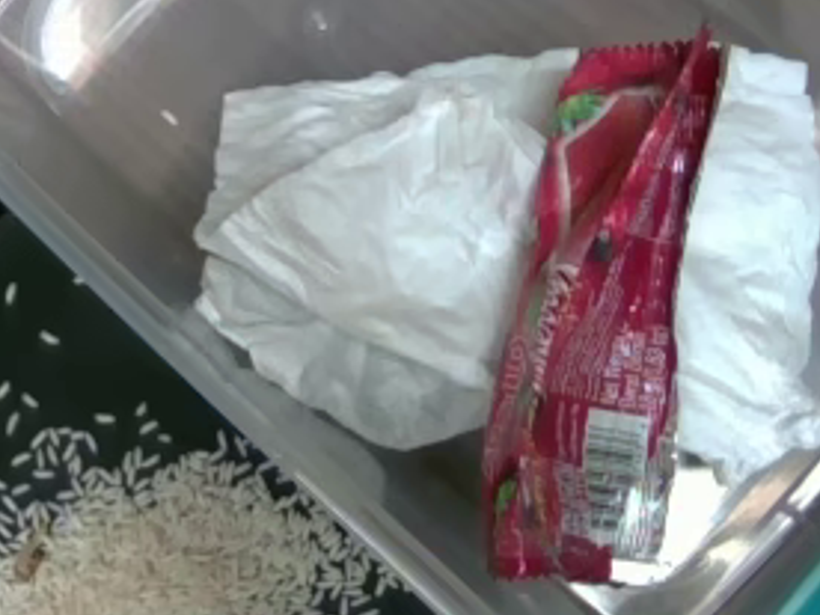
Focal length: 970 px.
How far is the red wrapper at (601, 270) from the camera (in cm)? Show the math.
Actual span ~ 12.6 cm
Endpoints: (564, 576), (628, 48)
Span in the image = sqrt((628 - 564)**2 + (576 - 48)**2) = 532 px
Distance from the camera = focal length * actual span / span in the image = 970 * 12.6 / 532 = 23.0 cm
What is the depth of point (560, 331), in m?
0.23
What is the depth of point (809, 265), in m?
0.27
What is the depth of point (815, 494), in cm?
27.3
